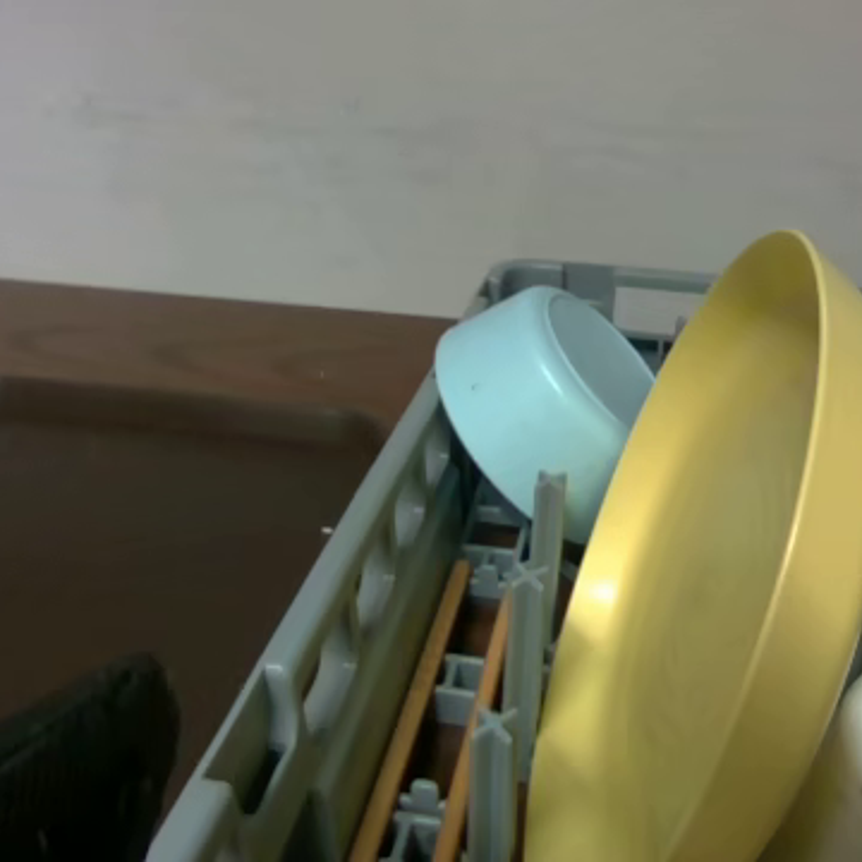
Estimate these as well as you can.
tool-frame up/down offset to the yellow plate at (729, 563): 6.2 cm down.
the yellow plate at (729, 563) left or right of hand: Right.
